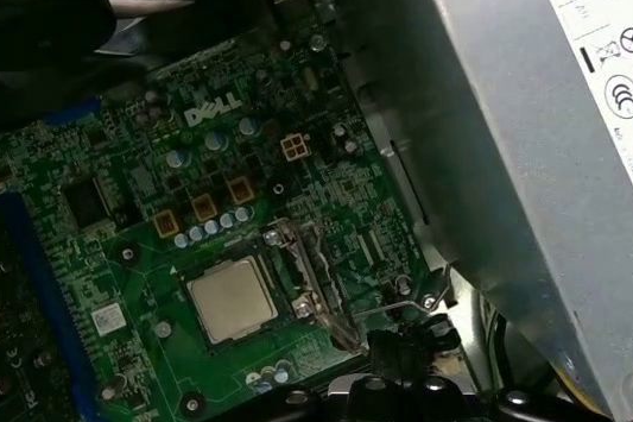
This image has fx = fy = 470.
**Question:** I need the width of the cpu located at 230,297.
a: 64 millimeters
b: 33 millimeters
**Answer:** b

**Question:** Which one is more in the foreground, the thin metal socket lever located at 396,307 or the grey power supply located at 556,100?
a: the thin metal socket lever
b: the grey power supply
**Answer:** b

